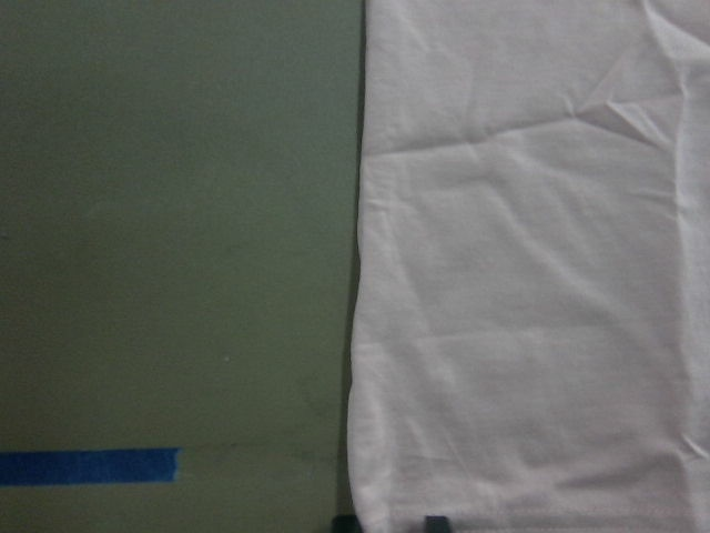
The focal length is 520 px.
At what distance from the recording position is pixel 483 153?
16.8 centimetres

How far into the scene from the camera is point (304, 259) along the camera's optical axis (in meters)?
0.16

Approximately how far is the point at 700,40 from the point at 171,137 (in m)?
0.18

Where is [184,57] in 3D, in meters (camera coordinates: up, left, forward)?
(0.067, 0.054, 0.162)

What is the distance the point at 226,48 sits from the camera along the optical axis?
0.16m

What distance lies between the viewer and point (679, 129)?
17.2 centimetres

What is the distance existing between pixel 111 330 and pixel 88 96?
0.239ft

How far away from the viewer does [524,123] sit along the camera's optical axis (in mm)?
169

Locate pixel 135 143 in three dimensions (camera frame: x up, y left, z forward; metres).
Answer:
(0.039, 0.068, 0.160)

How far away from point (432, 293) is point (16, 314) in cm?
12.7

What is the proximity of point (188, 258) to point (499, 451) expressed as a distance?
0.379 ft

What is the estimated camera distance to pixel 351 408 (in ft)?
0.53

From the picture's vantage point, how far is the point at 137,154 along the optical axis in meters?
0.16

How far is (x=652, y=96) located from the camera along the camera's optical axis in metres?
0.17

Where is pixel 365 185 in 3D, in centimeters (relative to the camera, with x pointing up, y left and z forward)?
(2.7, -0.3, 16.4)

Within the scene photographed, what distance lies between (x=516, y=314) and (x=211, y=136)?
0.368ft

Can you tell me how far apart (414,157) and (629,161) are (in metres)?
0.07

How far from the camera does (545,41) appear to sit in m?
0.17
